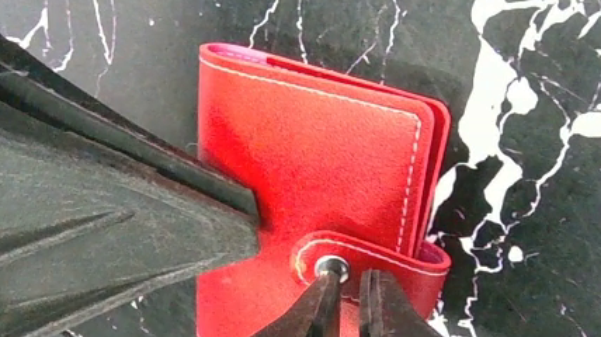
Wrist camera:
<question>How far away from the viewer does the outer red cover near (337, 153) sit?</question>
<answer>Roughly 14.7 cm.</answer>
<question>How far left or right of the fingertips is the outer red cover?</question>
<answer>Left 0.3 cm.</answer>
